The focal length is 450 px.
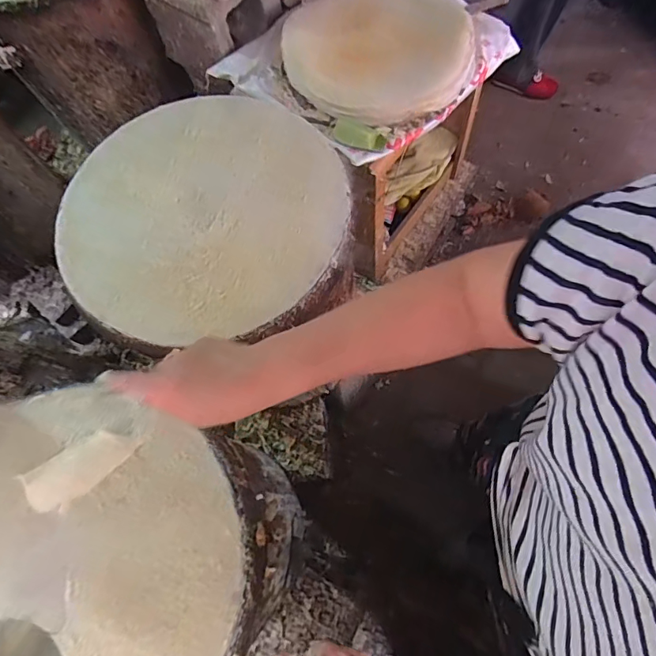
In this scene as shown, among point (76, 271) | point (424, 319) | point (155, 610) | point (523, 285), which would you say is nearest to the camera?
point (523, 285)

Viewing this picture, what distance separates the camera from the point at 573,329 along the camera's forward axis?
0.880ft

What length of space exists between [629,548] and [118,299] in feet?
1.782

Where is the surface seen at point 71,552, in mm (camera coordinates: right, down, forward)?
(-248, 217, 456)

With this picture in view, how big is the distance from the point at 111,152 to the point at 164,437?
40.9 centimetres

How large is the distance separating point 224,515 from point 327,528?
2.802 ft

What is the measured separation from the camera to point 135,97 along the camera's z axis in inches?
42.90

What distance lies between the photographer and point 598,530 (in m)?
0.258

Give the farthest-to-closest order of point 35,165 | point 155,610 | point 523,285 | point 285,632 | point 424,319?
point 35,165, point 285,632, point 155,610, point 424,319, point 523,285

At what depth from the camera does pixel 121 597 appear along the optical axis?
1.449 feet

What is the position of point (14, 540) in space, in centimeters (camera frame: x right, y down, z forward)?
(-31.0, 21.0, 46.8)

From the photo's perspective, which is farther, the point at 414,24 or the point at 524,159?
the point at 524,159

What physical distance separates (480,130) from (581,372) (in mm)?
1541

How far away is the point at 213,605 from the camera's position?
1.430ft

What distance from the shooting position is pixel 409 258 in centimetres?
129.2

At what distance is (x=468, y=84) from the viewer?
2.812 ft

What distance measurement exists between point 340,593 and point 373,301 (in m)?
0.729

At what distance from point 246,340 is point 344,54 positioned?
0.664 m

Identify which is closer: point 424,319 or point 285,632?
point 424,319

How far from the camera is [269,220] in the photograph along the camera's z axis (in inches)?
22.35

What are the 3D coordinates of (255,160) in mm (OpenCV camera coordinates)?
(-96, -225, 598)

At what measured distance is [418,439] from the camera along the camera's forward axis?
1.301m

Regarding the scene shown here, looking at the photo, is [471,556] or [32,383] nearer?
[32,383]
